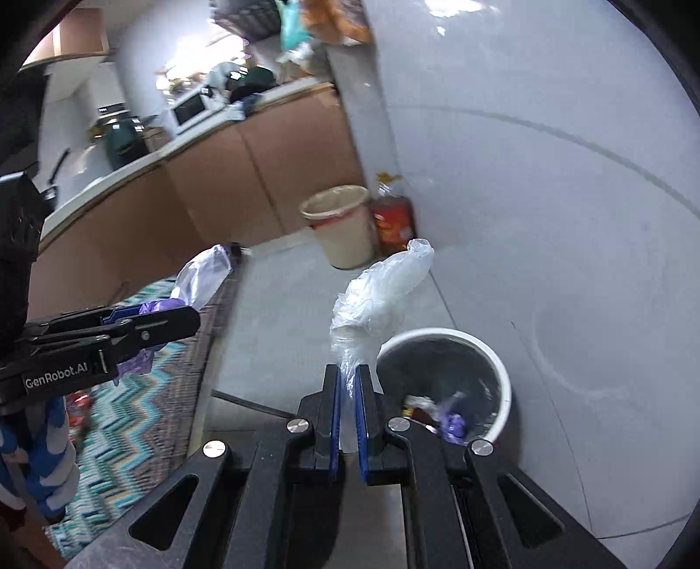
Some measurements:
camera depth of pixel 551,394	0.272 meters
pixel 154,244 depth from viewpoint	0.924 meters
pixel 231,385 distance from viewpoint	0.836 meters
pixel 122,276 camera range	0.729 meters
depth of pixel 440,134	0.434 meters
pixel 345,170 compared to pixel 471,240, nearer	pixel 471,240
